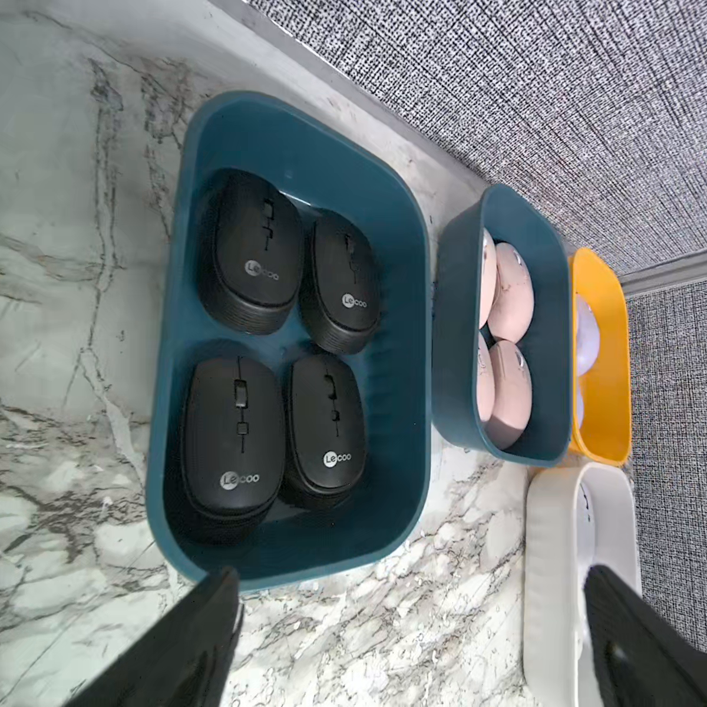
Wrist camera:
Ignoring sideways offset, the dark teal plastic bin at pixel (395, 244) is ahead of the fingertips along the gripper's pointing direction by 26.2 centimetres.
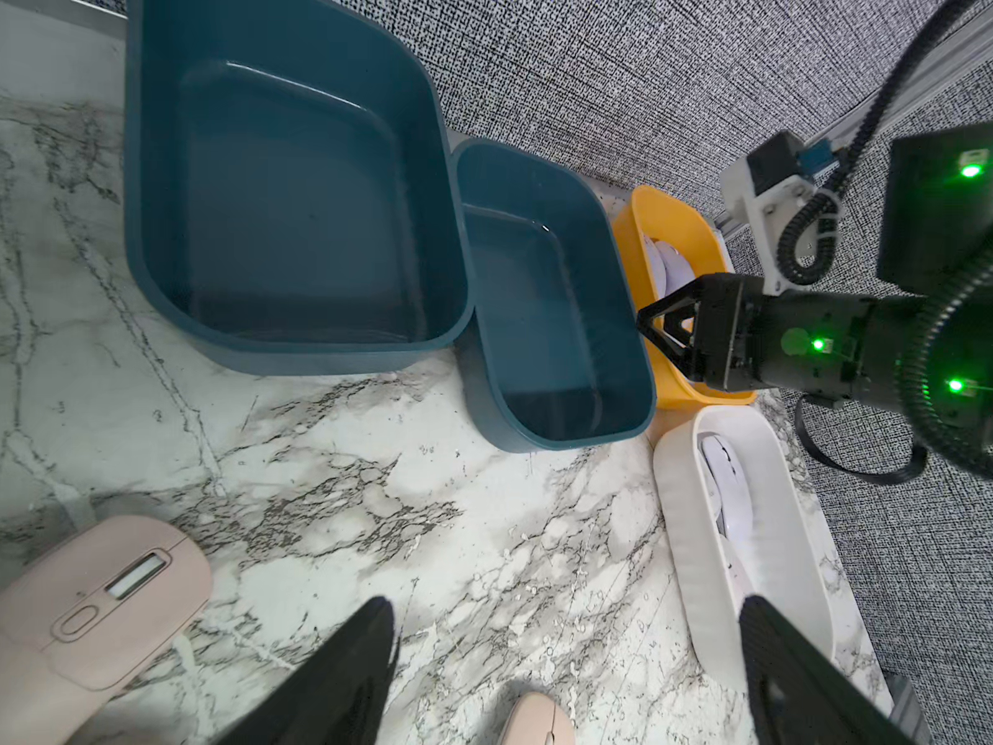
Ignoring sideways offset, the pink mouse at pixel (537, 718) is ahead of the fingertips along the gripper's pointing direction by 8.0 centimetres.
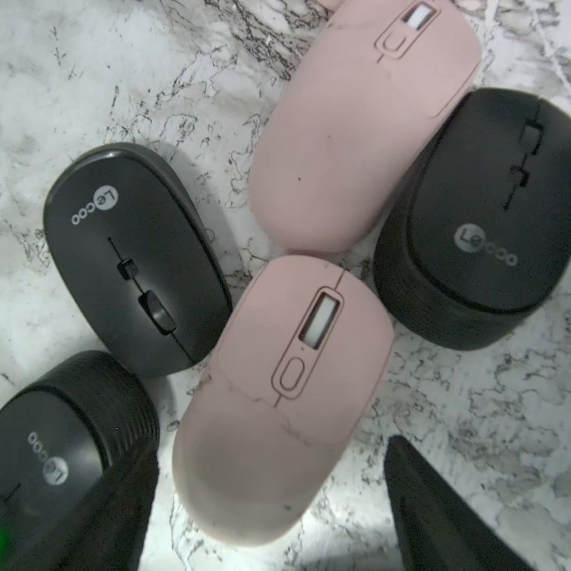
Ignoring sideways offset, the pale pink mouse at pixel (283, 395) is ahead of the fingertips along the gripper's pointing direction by 1.3 centimetres.
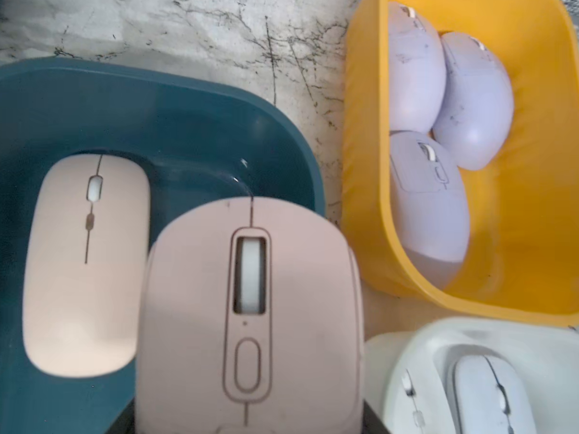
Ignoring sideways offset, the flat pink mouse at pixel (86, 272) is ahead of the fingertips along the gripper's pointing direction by 6.7 centimetres.
